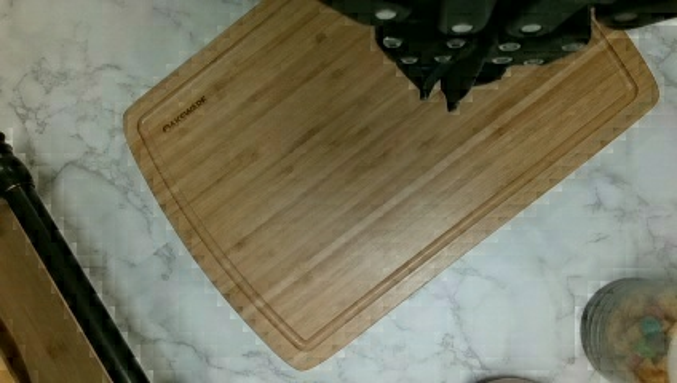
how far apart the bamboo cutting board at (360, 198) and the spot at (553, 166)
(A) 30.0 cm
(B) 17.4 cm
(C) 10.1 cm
(B) 17.4 cm
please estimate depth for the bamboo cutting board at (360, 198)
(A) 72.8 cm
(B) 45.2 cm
(B) 45.2 cm
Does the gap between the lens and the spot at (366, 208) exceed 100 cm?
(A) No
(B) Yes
(A) No
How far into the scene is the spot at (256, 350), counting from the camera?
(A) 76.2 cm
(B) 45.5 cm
(B) 45.5 cm
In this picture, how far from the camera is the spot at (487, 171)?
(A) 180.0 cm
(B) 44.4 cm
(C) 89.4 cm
(B) 44.4 cm
